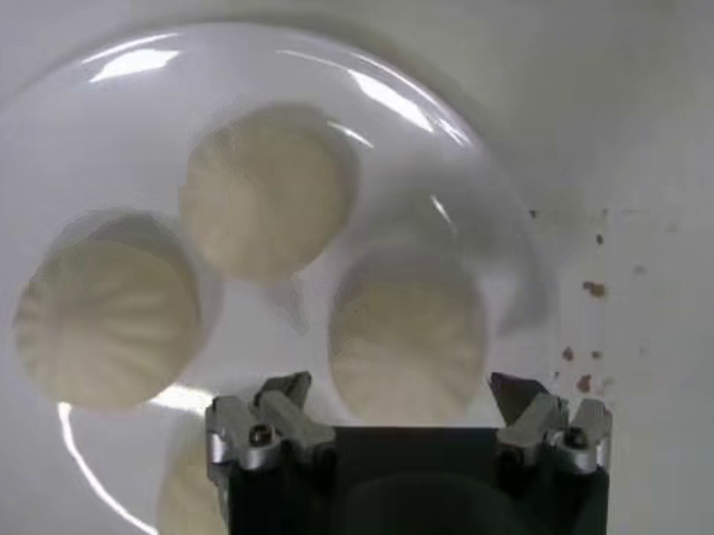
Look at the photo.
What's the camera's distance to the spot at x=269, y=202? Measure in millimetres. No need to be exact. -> Roughly 248 mm.
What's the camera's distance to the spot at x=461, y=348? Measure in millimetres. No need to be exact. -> Looks like 261 mm.
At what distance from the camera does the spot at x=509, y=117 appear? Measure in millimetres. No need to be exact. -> Looks like 278 mm.
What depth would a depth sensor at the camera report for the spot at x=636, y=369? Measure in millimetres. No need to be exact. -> Looks like 278 mm.
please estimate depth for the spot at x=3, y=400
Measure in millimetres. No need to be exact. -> Roughly 243 mm from the viewpoint.
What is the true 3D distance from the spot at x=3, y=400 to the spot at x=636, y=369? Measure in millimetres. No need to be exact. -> Looks like 342 mm.
